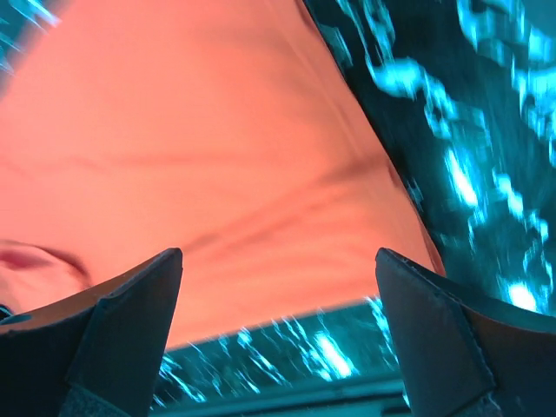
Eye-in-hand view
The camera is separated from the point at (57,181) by 0.35 m.
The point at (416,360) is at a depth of 0.11 m.
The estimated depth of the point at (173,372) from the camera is 0.46 m.
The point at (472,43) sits 0.19 m from the camera.
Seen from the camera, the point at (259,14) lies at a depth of 0.22 m.
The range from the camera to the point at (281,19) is 0.22 m.
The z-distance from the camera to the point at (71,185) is 0.35 m.
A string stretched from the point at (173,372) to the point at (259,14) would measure 0.44 m.
